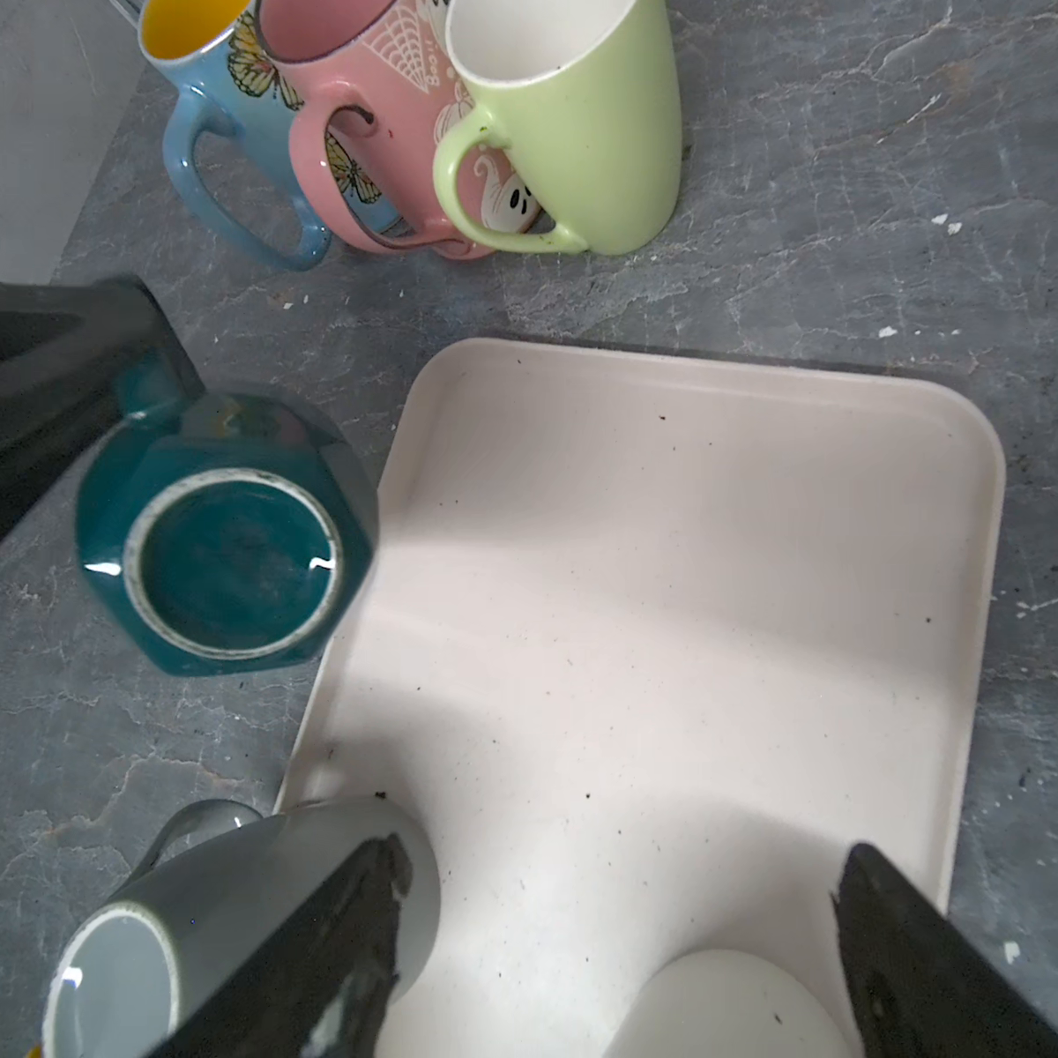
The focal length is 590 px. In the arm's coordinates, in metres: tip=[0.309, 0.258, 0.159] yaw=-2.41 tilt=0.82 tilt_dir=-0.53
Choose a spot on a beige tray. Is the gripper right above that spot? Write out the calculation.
Beige tray: pixel (651, 663)
Going straight down, the gripper lands at: (729, 783)
Gap right in the picture ≈ -0.030 m
Gap up in the picture ≈ 0.043 m
Picture right, in the arm's axes = (cos(yaw), sin(yaw)) = (cos(-2.41), sin(-2.41)) = (-0.744, -0.668)
Picture up, in the arm's axes = (-sin(yaw), cos(yaw)) = (0.668, -0.744)
Move = gap right × picture right + gap up × picture up = -0.030 × (-0.744, -0.668) + 0.043 × (0.668, -0.744) = (0.051, -0.012) m
Goal = tip + move = (0.309, 0.258) + (0.051, -0.012) = (0.360, 0.246) m
Distance to move = √(0.051² + (-0.012)²) = 0.052 m
Lined up (within 0.02 m)? 0.052 ≥ 0.02, so no
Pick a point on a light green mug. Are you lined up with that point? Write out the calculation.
Light green mug: pixel (569, 71)
Going straight down, the gripper lands at: (729, 783)
Gap right in the picture ≈ -0.028 m
Gap up in the picture ≈ 0.223 m
Picture right, in the arm's axes = (cos(yaw), sin(yaw)) = (cos(-2.41), sin(-2.41)) = (-0.744, -0.668)
Picture up, in the arm's axes = (-sin(yaw), cos(yaw)) = (0.668, -0.744)
Move = gap right × picture right + gap up × picture up = -0.028 × (-0.744, -0.668) + 0.223 × (0.668, -0.744) = (0.170, -0.147) m
Goal = tip + move = (0.309, 0.258) + (0.170, -0.147) = (0.479, 0.111) m
Distance to move = √(0.170² + (-0.147)²) = 0.225 m
Lined up (within 0.02 m)? 0.225 ≥ 0.02, so no
